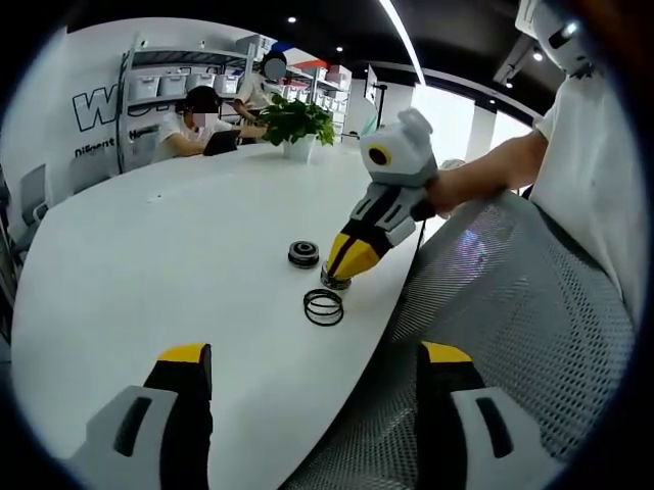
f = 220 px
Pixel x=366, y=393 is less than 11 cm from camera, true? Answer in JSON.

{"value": false}

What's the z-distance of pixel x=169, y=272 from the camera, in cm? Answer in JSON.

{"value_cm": 23.8}

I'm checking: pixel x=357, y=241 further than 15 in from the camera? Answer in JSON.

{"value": false}

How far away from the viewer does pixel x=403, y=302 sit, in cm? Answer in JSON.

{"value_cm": 28.0}

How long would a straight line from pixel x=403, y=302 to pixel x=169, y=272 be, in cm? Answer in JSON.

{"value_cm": 32.6}

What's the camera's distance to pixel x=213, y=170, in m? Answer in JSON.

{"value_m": 0.669}

